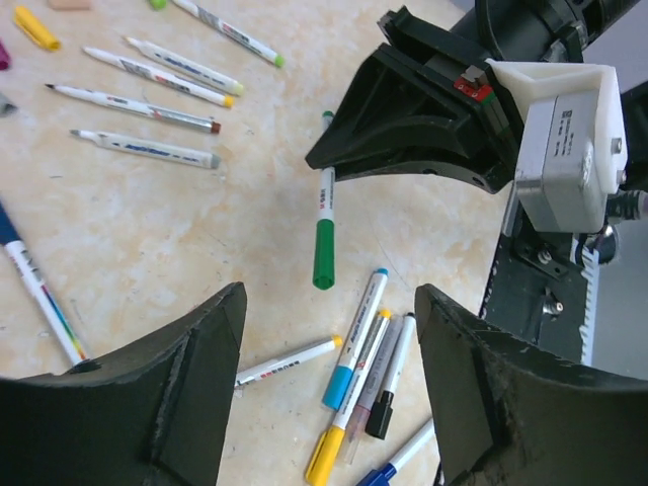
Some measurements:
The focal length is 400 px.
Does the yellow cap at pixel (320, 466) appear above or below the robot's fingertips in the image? below
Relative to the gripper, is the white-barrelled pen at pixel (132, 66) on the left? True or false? true
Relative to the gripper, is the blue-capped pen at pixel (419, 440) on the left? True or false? false
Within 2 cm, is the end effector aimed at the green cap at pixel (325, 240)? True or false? false
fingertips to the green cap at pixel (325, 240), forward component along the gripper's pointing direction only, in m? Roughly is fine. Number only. 0.07
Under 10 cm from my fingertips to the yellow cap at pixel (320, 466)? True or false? false
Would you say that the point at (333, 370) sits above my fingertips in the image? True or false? false
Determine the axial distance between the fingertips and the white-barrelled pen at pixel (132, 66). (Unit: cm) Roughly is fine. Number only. 25
